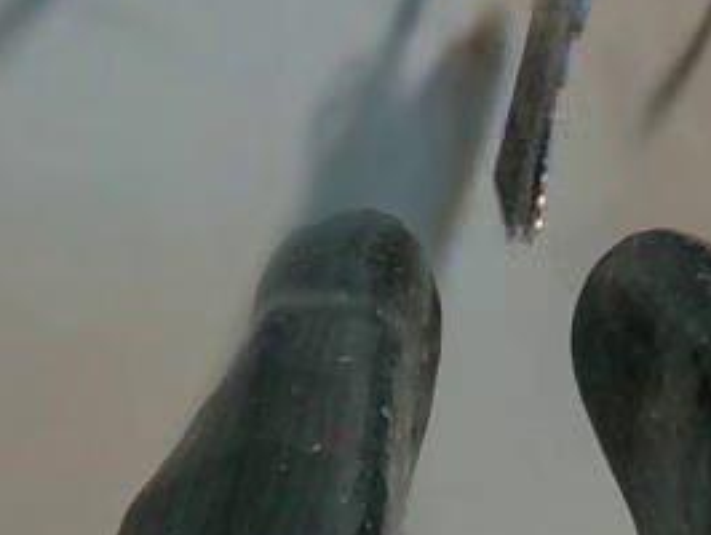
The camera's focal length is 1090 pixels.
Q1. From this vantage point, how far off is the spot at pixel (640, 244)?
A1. about 3.5 inches

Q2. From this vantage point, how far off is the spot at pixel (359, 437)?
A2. about 2.7 inches

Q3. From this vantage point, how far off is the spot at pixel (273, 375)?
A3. about 2.8 inches

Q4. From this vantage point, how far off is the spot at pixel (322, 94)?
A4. about 7.5 inches

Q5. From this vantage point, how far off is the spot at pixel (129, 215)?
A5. about 7.2 inches

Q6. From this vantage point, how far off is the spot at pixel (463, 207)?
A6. about 8.3 inches

